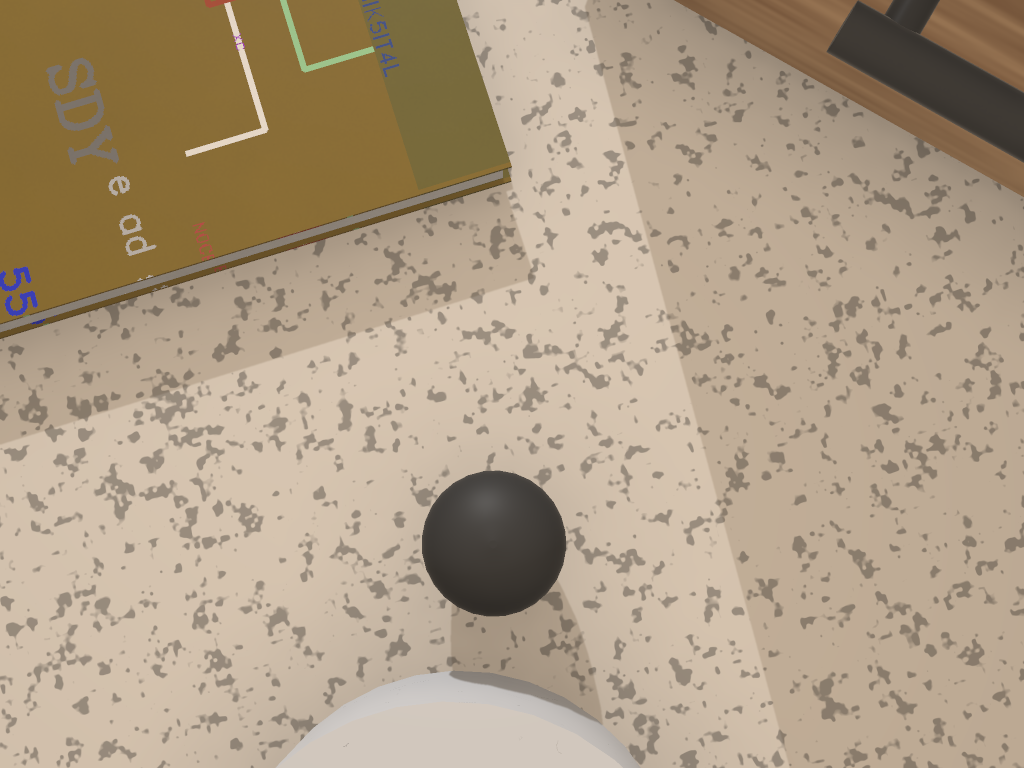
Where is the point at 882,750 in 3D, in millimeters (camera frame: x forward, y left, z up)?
(275, -96, -95)

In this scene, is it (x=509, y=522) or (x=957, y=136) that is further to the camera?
(x=957, y=136)

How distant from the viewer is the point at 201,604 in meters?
0.279

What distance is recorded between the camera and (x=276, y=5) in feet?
0.941

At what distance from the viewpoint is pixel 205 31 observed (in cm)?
28.6

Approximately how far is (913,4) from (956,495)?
13.6cm

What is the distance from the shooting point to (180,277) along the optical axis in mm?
289

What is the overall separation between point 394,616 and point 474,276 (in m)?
0.094

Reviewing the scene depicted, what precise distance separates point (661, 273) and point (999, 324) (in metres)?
0.093

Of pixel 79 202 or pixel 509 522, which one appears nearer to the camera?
pixel 509 522

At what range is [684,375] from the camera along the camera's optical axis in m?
0.287

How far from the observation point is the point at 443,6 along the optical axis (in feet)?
0.942

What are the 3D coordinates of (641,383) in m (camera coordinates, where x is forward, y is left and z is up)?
(0.287, -0.035, 0.000)

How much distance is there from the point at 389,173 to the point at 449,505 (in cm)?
9.1

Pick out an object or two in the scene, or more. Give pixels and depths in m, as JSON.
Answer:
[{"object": "ball", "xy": [494, 543], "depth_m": 0.246}]

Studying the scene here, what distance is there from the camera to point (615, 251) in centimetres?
29.2

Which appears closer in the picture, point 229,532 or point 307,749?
point 307,749

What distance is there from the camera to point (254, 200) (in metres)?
0.280
